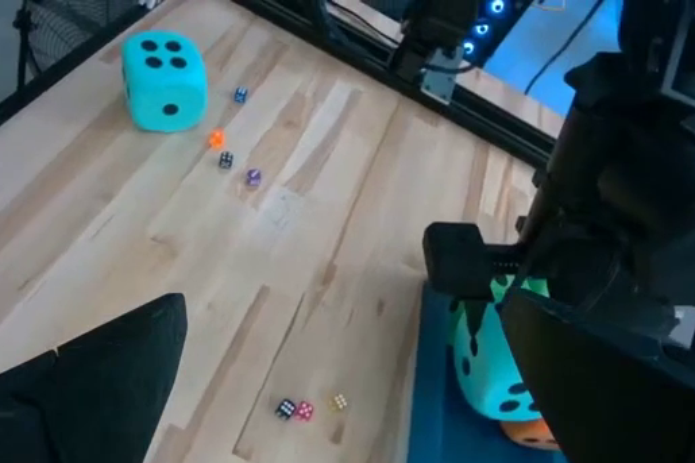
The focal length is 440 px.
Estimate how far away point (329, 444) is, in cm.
39.8
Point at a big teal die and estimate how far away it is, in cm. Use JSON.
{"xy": [161, 58], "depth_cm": 46.1}
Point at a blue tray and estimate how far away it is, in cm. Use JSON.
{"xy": [464, 454], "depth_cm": 43.1}
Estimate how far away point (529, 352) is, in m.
0.097
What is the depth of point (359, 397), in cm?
43.0
